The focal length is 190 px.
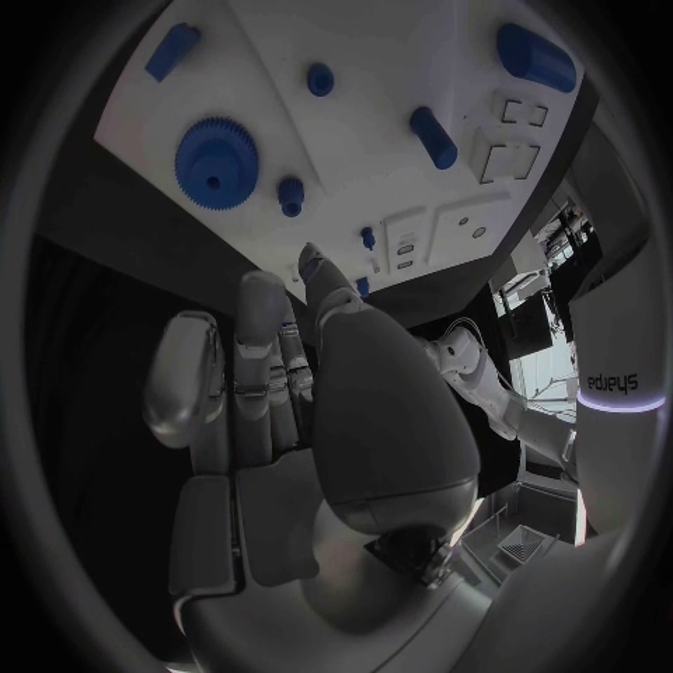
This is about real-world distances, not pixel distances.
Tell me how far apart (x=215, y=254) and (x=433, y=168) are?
24.0cm

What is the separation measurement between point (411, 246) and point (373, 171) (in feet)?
0.415

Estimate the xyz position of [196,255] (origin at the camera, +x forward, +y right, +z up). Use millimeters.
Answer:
(178, -156, 74)

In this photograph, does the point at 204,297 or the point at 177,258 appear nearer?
the point at 177,258

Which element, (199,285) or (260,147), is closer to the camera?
(260,147)

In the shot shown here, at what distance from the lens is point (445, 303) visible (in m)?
0.512

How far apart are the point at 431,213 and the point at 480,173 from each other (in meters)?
0.072

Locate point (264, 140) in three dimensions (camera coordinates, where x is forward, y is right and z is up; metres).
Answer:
(0.099, -0.047, 0.109)

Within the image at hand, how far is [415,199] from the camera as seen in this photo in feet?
0.549

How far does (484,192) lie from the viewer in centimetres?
15.1

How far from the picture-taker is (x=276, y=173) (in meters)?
0.124

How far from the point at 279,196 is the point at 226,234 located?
0.233 feet

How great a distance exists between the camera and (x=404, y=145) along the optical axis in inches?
4.08

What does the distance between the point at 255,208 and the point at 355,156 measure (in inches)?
3.66

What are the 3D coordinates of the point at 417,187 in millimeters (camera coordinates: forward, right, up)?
(153, 85, 118)

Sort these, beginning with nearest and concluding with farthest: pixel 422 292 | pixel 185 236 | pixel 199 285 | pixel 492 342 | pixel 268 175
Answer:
pixel 268 175 < pixel 185 236 < pixel 199 285 < pixel 422 292 < pixel 492 342

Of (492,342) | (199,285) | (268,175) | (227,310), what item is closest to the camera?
(268,175)

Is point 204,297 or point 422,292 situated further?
point 422,292

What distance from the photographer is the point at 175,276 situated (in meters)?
0.194

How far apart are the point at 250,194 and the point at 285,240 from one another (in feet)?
0.234

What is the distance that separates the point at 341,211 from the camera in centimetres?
17.2

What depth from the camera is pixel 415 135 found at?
96mm

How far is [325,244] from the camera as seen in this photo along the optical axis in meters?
0.213
